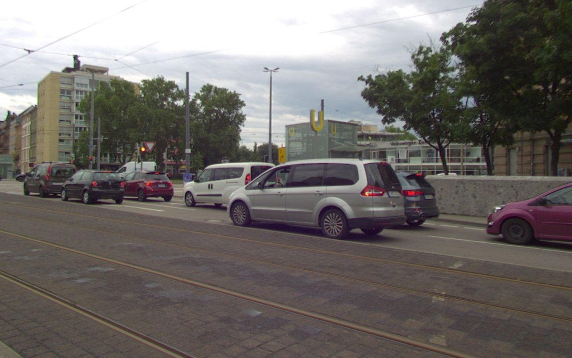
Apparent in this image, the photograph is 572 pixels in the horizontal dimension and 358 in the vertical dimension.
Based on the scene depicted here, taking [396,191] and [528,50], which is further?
[528,50]

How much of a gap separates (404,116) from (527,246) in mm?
26271

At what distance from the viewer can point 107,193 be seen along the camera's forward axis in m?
17.6

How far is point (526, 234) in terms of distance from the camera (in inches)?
383

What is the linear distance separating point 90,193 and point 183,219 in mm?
7451

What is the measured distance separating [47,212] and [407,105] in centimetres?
2723

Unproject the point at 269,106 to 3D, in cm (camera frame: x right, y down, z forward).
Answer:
(-215, -898, 5432)

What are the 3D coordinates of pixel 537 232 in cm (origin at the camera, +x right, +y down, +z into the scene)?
(524, 106, 956)

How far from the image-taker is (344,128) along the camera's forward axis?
25698mm

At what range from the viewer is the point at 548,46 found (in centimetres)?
1974

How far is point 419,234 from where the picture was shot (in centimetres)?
1082

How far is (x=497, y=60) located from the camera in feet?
84.9

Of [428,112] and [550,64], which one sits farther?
[428,112]

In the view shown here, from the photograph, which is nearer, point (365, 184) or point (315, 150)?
point (365, 184)

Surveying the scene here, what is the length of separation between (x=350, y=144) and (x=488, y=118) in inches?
426

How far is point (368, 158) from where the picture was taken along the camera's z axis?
9.19m

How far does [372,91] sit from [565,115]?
1349 centimetres

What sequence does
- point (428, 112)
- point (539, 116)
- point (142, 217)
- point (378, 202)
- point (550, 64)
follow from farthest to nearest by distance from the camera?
point (428, 112) > point (539, 116) > point (550, 64) > point (142, 217) > point (378, 202)

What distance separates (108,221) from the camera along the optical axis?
1146cm

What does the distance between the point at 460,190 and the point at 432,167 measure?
199 feet

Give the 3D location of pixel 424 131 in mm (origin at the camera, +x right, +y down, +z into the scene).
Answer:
(10365, -3475, 33187)

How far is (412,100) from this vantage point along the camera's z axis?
3320 cm

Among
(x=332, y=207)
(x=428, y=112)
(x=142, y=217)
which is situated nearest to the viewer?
(x=332, y=207)
